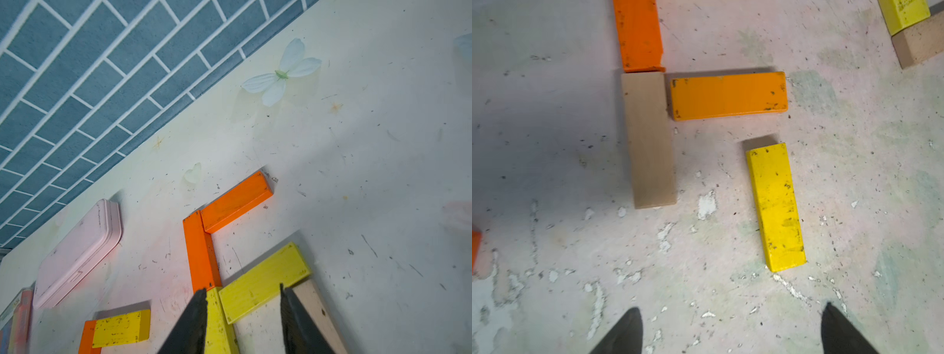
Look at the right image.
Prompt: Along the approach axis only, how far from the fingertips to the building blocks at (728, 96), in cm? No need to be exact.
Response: 13 cm

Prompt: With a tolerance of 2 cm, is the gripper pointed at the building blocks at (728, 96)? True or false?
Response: false

